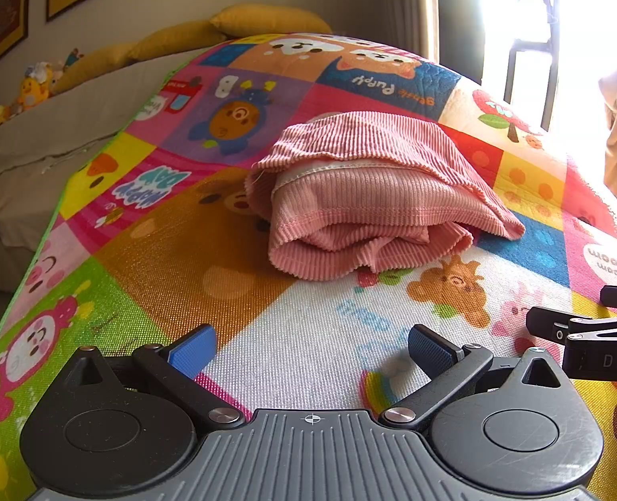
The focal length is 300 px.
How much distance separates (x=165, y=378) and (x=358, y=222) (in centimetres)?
16.0

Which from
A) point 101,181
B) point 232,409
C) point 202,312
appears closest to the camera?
point 232,409

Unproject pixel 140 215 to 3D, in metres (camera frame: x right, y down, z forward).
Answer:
(-0.178, -0.038, 0.280)

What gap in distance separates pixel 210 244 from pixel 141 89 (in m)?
1.066

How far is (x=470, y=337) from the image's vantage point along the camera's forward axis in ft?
0.490

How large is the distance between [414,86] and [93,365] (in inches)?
18.21

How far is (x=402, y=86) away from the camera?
0.373 m

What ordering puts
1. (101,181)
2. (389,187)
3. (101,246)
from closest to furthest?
(389,187)
(101,246)
(101,181)

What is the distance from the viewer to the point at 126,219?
0.947ft

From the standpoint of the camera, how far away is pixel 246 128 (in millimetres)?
415

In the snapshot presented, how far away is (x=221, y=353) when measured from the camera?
0.145m

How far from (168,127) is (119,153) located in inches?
4.13

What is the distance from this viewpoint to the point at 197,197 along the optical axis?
280 mm

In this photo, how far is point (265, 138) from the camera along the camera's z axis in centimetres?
39.9

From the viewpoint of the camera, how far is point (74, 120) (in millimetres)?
905

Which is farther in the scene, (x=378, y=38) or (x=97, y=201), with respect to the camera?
(x=378, y=38)

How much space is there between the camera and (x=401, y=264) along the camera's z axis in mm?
199

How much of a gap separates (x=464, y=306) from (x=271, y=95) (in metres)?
0.405

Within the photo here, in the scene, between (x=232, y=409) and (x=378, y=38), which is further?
(x=378, y=38)

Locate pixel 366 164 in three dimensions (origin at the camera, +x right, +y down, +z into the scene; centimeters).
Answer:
(4.0, -6.0, 19.9)

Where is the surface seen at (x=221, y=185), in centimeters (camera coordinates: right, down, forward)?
(-9.1, -6.9, 30.1)

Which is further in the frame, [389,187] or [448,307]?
[389,187]

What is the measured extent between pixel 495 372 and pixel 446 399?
1.29 inches
